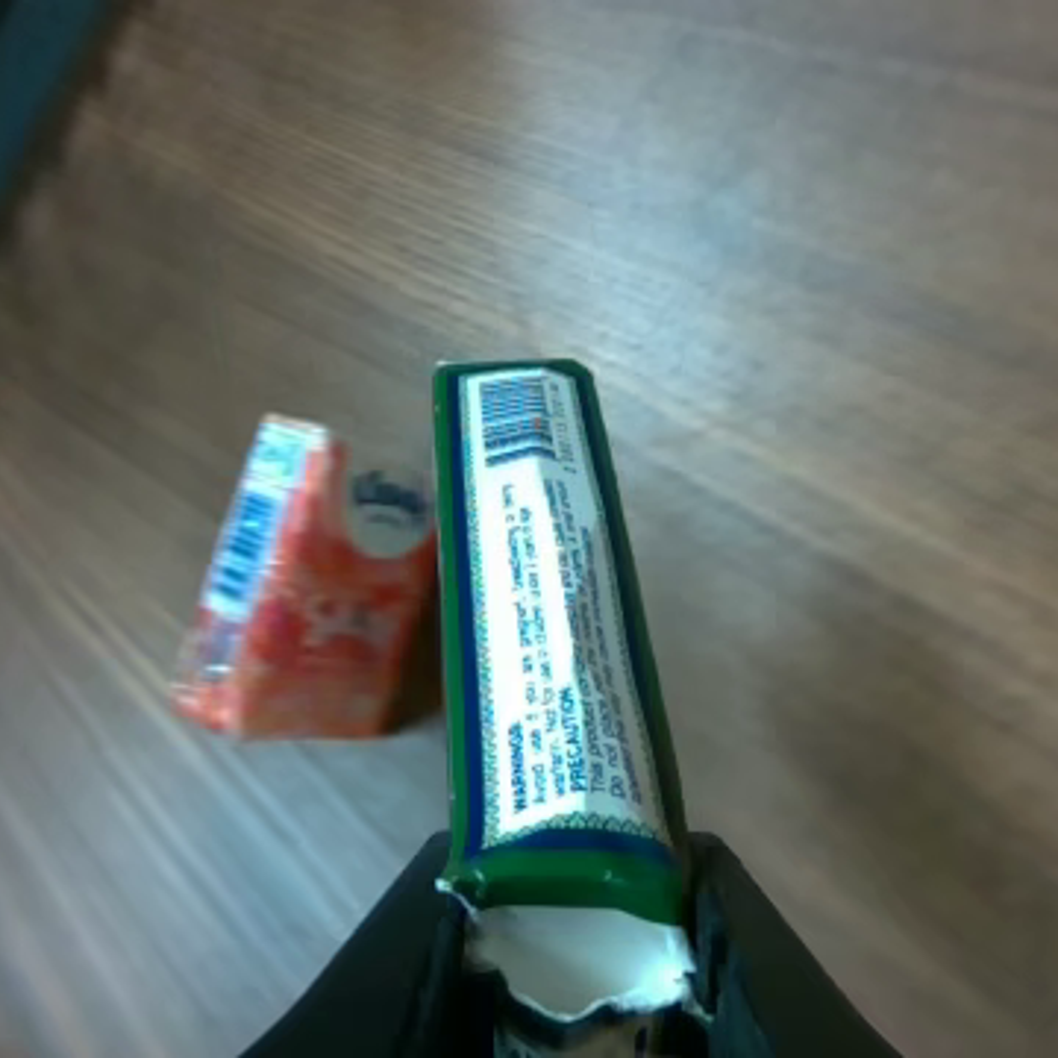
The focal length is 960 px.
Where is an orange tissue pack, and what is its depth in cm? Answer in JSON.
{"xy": [324, 568], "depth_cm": 21.7}
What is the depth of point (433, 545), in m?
0.250
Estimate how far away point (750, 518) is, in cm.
21.9
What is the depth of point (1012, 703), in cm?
18.8
